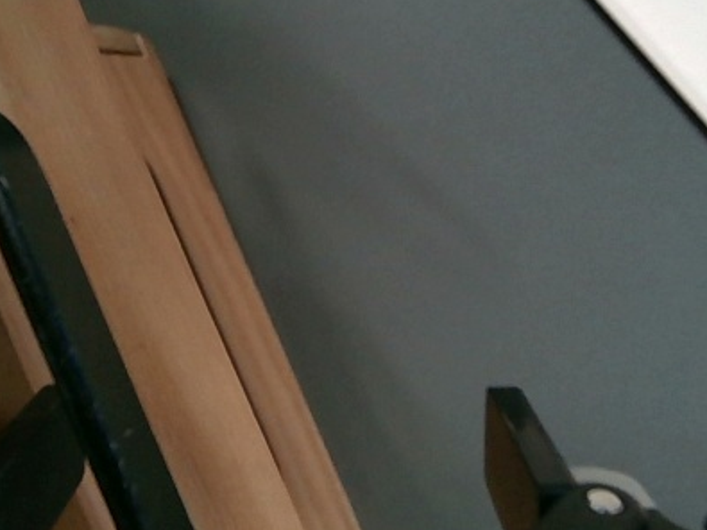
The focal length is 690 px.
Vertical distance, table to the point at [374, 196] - 0.0 centimeters
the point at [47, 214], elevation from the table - 26.1 centimeters
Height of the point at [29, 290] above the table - 27.0 centimeters
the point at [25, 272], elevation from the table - 27.0 centimeters
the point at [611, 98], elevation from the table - 0.0 centimeters
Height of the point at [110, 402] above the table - 26.7 centimeters
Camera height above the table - 37.3 centimeters
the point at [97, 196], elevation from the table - 18.1 centimeters
